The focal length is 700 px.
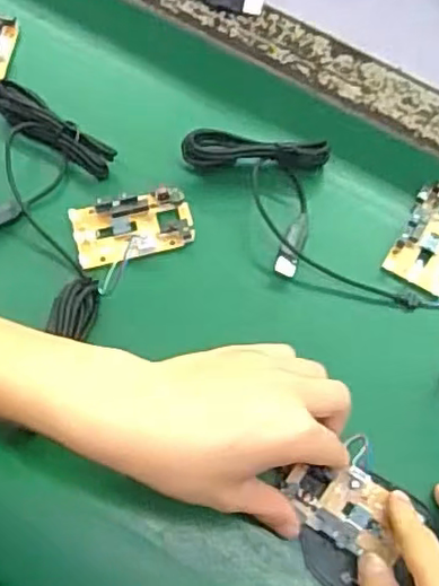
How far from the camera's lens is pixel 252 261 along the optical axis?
0.474 m

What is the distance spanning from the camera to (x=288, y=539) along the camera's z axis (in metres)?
0.397

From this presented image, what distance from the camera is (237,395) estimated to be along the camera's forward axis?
0.342m

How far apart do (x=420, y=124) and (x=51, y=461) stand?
352 millimetres

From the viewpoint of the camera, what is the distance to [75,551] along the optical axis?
40.3cm

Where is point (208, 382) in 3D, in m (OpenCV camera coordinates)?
(-0.006, 0.045, 0.347)

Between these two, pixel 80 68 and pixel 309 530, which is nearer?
pixel 309 530

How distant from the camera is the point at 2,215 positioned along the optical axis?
0.478 metres

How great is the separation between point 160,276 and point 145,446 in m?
0.167

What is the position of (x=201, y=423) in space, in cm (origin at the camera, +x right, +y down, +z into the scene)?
(-0.9, 6.4, 33.3)

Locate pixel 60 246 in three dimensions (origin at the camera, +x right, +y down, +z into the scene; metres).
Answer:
(-0.107, -0.029, 0.478)

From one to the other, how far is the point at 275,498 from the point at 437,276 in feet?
0.639

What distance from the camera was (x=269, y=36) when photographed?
21.72 inches

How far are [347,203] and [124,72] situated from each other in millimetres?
202

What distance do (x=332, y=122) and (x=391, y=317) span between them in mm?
156

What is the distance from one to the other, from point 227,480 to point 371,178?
0.260 meters

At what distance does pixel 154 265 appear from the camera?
0.474 meters

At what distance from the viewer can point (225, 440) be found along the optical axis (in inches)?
13.04

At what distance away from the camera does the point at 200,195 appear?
19.65 inches

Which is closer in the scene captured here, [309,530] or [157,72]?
[309,530]
